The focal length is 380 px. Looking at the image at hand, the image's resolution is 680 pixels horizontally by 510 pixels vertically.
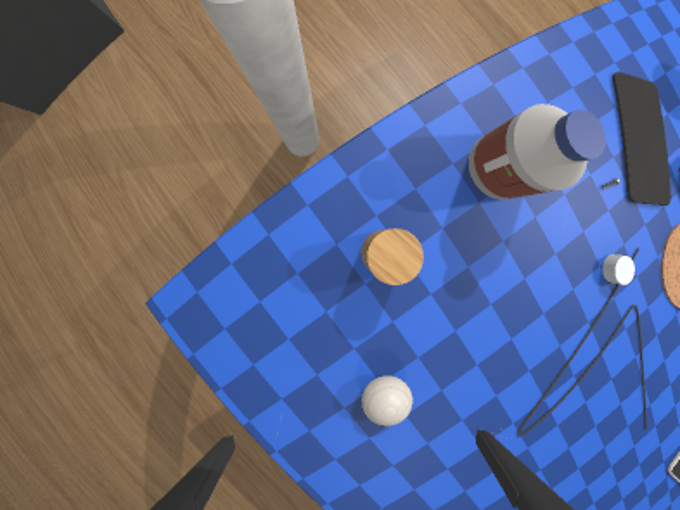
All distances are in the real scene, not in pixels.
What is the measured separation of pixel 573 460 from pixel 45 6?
1.407 meters

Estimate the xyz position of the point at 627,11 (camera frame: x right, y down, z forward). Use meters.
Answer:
(0.331, -0.309, 0.302)

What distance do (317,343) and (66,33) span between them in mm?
1171

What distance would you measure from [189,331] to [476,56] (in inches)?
42.67

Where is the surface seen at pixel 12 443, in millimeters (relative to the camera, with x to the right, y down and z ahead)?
(-1396, 717, 1045)

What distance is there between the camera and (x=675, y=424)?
0.328 m

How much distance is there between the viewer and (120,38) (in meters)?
0.977

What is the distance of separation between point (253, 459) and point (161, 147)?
3.201ft

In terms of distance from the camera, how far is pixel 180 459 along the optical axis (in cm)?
104.6

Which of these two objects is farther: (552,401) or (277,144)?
(277,144)

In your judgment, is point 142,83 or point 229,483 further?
point 229,483

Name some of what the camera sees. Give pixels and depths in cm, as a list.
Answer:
- ball [386, 400]: 28.1 cm
- bottle [535, 153]: 21.1 cm
- phone [642, 140]: 30.3 cm
- cylinder [393, 256]: 24.7 cm

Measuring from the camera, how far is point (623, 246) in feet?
1.038

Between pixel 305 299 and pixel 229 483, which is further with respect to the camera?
pixel 229 483

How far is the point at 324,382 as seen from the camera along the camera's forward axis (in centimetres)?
32.1

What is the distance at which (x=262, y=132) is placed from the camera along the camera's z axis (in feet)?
3.276

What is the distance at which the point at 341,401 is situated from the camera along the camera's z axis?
12.69 inches

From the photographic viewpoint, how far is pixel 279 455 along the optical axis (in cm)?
32.5
